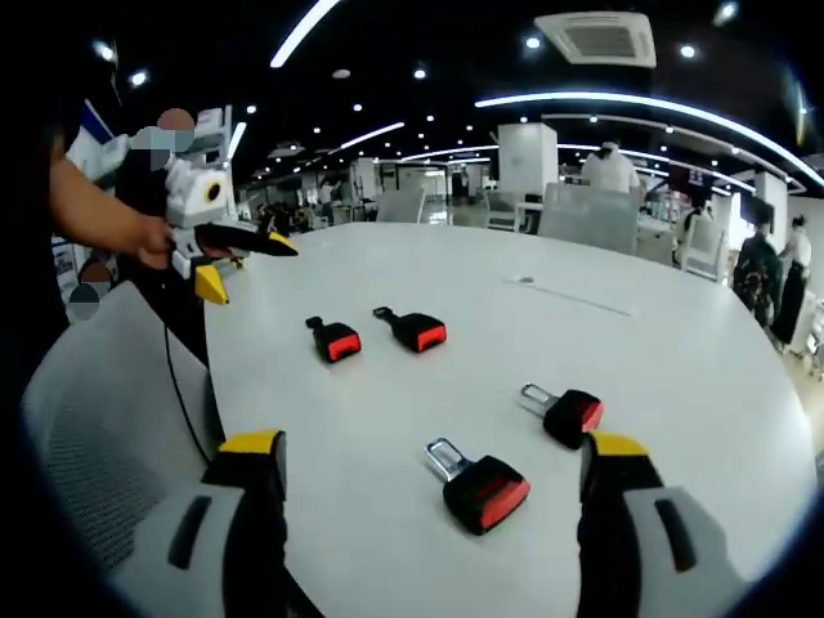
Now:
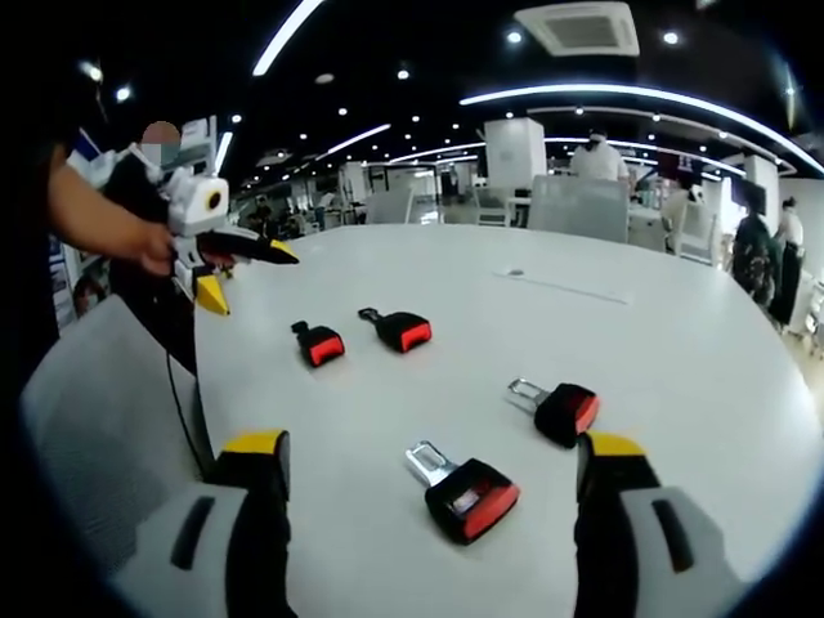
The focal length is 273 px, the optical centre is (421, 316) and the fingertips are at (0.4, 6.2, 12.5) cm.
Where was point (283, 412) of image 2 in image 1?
[298, 407]
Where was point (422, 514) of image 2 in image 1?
[440, 507]
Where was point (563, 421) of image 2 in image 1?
[570, 424]
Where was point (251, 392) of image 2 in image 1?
[265, 385]
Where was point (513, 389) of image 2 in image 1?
[524, 393]
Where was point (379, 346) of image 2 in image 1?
[394, 346]
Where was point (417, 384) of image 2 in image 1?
[432, 384]
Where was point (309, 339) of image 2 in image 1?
[327, 335]
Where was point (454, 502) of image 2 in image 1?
[470, 496]
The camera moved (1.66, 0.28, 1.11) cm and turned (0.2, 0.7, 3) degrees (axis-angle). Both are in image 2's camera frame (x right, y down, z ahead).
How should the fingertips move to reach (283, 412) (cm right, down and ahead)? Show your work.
In image 1: (298, 407)
Lens distortion: too large to triangulate
Depth: about 24.9 cm
Right of the camera: about -14.5 cm
Down from the camera: about 10.2 cm
Offset = (right, down, depth) - fingertips = (-14.5, 10.2, 24.9) - (0.4, 6.2, 12.5) = (-14.9, 4.0, 12.4) cm
Between the fingers? no
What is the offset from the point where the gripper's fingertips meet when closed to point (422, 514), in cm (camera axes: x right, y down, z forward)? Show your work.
In image 1: (440, 507)
Lens distortion: too large to triangulate
Depth: about 15.1 cm
Right of the camera: about 0.1 cm
Down from the camera: about 13.6 cm
Offset = (right, down, depth) - fingertips = (0.1, 13.6, 15.1) - (0.4, 6.2, 12.5) = (-0.3, 7.4, 2.6) cm
Between the fingers? no
